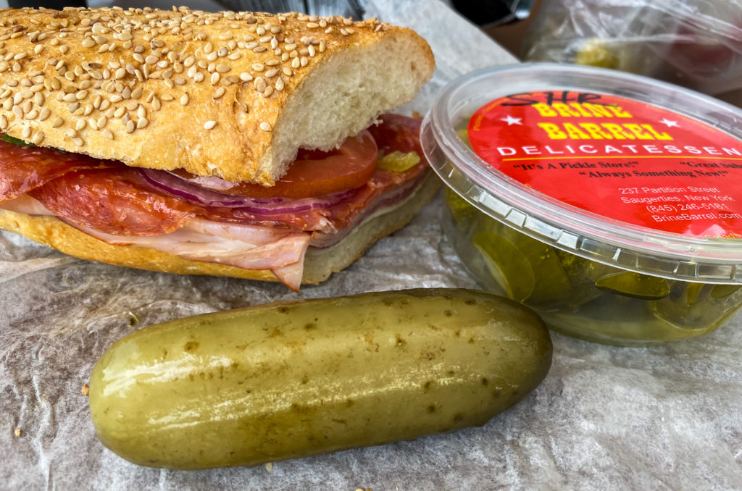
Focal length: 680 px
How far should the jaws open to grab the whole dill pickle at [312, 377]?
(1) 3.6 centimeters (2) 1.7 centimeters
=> 1
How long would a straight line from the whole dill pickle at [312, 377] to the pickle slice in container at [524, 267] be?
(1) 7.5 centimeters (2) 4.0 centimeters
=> 1
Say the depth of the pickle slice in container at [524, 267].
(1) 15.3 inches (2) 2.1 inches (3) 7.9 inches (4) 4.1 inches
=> 3
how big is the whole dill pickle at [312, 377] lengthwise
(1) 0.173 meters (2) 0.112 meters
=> 2
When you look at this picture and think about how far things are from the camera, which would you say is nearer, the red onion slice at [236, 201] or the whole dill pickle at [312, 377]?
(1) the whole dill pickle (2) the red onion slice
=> 1
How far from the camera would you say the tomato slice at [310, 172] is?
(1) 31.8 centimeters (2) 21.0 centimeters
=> 2
